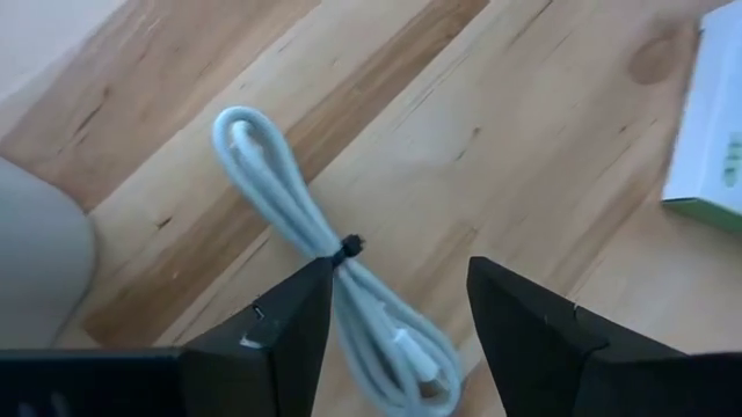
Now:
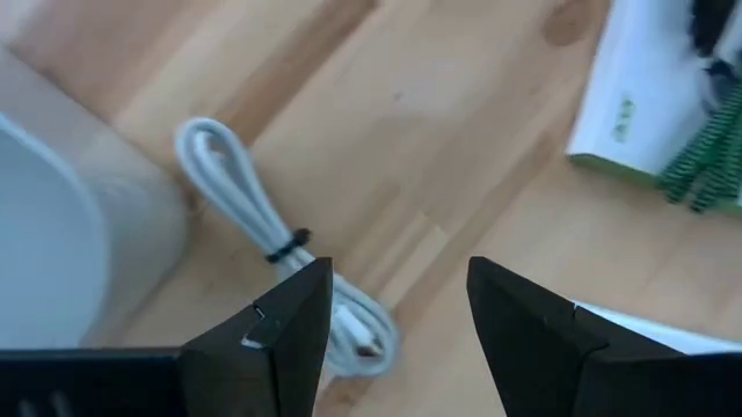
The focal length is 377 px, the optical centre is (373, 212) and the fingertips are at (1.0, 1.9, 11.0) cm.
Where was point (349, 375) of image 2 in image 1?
out of view
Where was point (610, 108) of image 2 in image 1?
[715, 149]
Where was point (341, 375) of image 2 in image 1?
out of view
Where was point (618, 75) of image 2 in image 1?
[720, 114]
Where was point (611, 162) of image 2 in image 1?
[719, 209]
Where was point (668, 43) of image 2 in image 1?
out of view
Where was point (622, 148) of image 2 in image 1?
[732, 193]
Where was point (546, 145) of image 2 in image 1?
[637, 189]
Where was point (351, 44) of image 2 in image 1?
[432, 70]
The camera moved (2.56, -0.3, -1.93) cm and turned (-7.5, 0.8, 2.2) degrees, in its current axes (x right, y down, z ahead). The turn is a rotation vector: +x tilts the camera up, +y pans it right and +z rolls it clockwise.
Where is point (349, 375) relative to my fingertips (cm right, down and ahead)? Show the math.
Same point in image 1: out of view, so can't triangulate
Depth by eye ≈ 14.8 cm
Right of the camera = (x - centre x) · depth / focal length = (349 - 373) · 14.8 / 377 = -0.9 cm
Down from the camera = (y - centre y) · depth / focal length = (375 - 212) · 14.8 / 377 = 6.4 cm
Offset = (right, down, depth) - fingertips = (-0.9, 6.4, 14.8) - (1.0, 1.9, 11.0) = (-1.9, 4.5, 3.8) cm
Between the fingers? no
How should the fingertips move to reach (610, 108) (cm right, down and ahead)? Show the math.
Same point in image 1: (715, 149)
Lens distortion: small
Corrected for the turn = (715, 149) rotated by (7.5, -0.8, -2.2) degrees = (713, 85)
Disparity in x = 713 - 610 = 103 px
Pixels from centre = 713 - 373 = 340 px
Depth = (focal length · move right - pixels from centre · move ahead) / disparity = (377 · 2.56 - 340 · (-1.93)) / 103 = (965.12 - (-656.2)) / 103 = 1621.32 / 103 = 15.7 cm
Right of the camera = (x - centre x) · depth / focal length = (610 - 373) · 15.7 / 377 = 9.9 cm
Down from the camera = (y - centre y) · depth / focal length = (108 - 212) · 15.7 / 377 = -4.3 cm
Offset = (right, down, depth) - fingertips = (9.9, -4.3, 15.7) - (1.0, 1.9, 11.0) = (8.9, -6.2, 4.7) cm
Between the fingers? no
